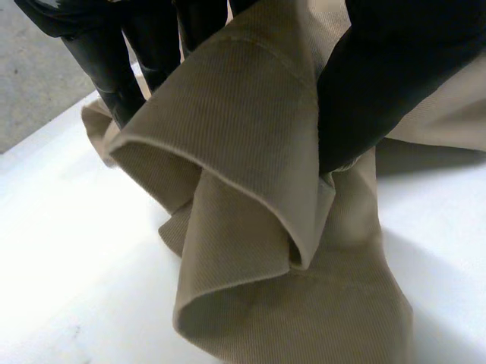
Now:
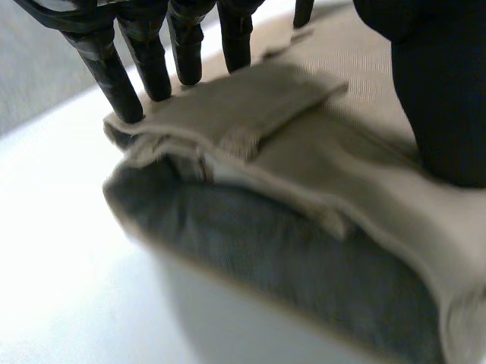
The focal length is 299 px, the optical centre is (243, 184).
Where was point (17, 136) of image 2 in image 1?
[62, 121]
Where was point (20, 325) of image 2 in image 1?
[137, 233]
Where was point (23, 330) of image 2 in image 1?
[141, 235]
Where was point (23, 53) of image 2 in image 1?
[58, 45]
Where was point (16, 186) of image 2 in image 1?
[85, 154]
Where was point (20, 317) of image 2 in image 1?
[134, 229]
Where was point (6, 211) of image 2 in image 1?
[86, 171]
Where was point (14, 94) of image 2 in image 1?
[53, 84]
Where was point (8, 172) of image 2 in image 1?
[73, 146]
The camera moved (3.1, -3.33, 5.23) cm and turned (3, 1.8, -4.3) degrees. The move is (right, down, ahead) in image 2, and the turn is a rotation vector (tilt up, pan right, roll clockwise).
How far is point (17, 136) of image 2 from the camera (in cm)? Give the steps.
Same point in image 1: (62, 121)
Lens distortion: small
Without the rotation = (62, 121) rotated by (-3, -1.8, 4.3) degrees = (56, 122)
Parallax in x = 56 - 17 = 39 px
Pixels from centre = 56 - 243 = -187 px
Depth = (focal length · move right - pixels from centre · move ahead) / parallax = (299 · 3.1 - (-187) · 5.23) / 39 = (926.9 - (-978.01)) / 39 = 1904.91 / 39 = 48.8 cm
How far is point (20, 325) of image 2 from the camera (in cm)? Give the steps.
Same point in image 1: (137, 233)
Lens distortion: small
Without the rotation = (137, 233) rotated by (-3, -1.8, 4.3) degrees = (121, 241)
Parallax in x = 121 - 20 = 101 px
Pixels from centre = 121 - 243 = -122 px
Depth = (focal length · move right - pixels from centre · move ahead) / parallax = (299 · 3.1 - (-122) · 5.23) / 101 = (926.9 - (-638.06)) / 101 = 1564.96 / 101 = 15.5 cm
